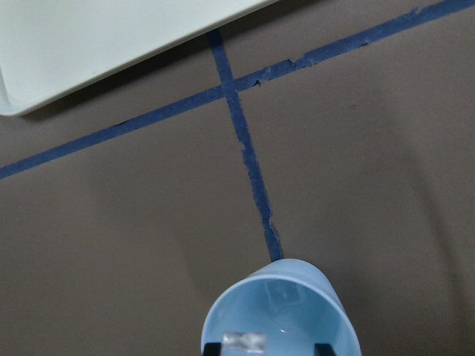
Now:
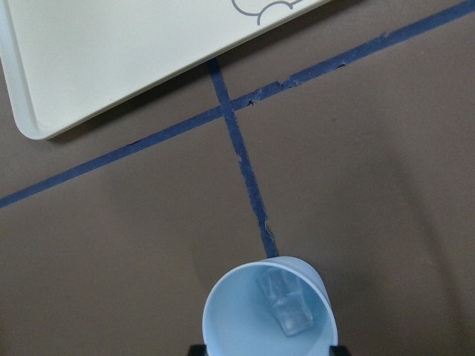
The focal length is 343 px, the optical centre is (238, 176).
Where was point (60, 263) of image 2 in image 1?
[35, 256]
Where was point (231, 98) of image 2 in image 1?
[234, 76]
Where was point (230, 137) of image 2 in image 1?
[232, 122]
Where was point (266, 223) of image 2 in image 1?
[271, 221]
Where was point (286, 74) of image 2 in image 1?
[300, 51]
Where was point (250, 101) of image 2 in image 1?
[257, 81]
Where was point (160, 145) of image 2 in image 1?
[151, 128]
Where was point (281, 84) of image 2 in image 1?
[294, 62]
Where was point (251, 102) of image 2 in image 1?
[258, 82]
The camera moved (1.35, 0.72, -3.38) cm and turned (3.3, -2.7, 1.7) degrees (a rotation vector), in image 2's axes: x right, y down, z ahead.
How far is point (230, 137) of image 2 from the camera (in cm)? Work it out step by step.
In image 1: (232, 122)
Lens distortion: small
Corrected for the turn = (232, 122) rotated by (-3.3, 2.7, -1.7) degrees = (247, 142)
Parallax in x = 247 - 230 = 17 px
Pixels from centre = 247 - 238 = 9 px
Depth = (focal length * move right - pixels from centre * move ahead) / parallax = (343 * 1.35 - 9 * (-3.38)) / 17 = (463.05 - (-30.42)) / 17 = 493.47 / 17 = 29.0 cm
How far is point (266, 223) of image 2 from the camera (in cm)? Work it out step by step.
In image 1: (271, 221)
Lens distortion: small
Corrected for the turn = (271, 221) rotated by (-3.3, 2.7, -1.7) degrees = (289, 240)
Parallax in x = 289 - 266 = 23 px
Pixels from centre = 289 - 238 = 51 px
Depth = (focal length * move right - pixels from centre * move ahead) / parallax = (343 * 1.35 - 51 * (-3.38)) / 23 = (463.05 - (-172.38)) / 23 = 635.43 / 23 = 27.6 cm
